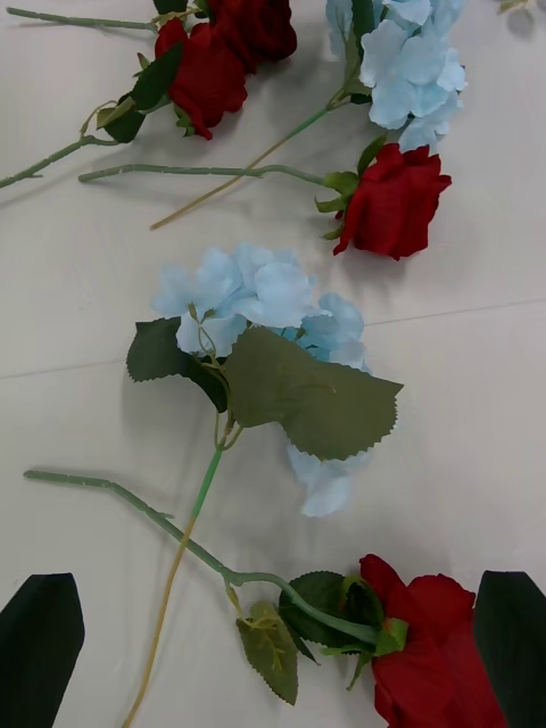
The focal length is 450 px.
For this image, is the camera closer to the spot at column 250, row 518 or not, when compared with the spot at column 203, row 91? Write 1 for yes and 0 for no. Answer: 1
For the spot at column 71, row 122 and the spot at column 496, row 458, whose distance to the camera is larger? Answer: the spot at column 71, row 122
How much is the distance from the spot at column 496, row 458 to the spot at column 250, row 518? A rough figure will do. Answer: about 162 millimetres
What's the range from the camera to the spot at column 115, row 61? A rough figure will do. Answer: about 446 millimetres
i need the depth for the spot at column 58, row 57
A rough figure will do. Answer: about 456 millimetres
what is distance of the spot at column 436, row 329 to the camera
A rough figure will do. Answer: about 319 millimetres
